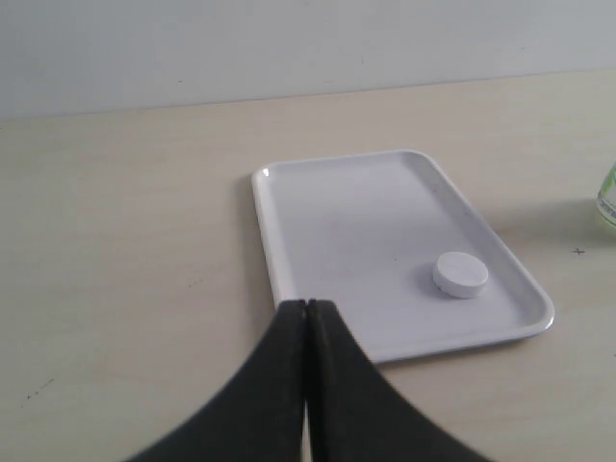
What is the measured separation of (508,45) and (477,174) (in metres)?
0.31

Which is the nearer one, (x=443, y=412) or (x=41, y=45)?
(x=443, y=412)

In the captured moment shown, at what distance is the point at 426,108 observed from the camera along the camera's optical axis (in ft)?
2.15

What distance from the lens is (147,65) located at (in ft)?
2.04

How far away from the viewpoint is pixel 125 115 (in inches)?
25.33

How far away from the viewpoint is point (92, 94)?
0.63 metres

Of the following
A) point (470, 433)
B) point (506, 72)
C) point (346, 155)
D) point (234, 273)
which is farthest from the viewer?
point (506, 72)

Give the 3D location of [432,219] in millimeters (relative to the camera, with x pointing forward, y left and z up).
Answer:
(441, -118, -9)

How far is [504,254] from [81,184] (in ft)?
1.38

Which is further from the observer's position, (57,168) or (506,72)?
(506,72)

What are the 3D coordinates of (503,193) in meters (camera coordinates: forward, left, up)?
(0.481, -0.199, 0.016)

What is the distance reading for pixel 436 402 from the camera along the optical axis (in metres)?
0.29

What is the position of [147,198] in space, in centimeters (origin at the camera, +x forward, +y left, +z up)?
(47.9, 16.0, 1.1)

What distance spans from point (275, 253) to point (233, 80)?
345mm

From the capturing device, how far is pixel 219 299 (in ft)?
1.20

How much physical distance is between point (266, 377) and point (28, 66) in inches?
25.61

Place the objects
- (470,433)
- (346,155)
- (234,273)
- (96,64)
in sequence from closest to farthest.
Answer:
(470,433), (234,273), (346,155), (96,64)

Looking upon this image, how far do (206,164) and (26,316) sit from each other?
24.1cm

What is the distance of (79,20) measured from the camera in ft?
1.88

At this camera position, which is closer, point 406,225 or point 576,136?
point 406,225

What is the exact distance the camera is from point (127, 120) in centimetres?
62.9

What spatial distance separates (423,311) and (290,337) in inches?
11.13

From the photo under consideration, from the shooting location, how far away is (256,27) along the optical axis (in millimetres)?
621
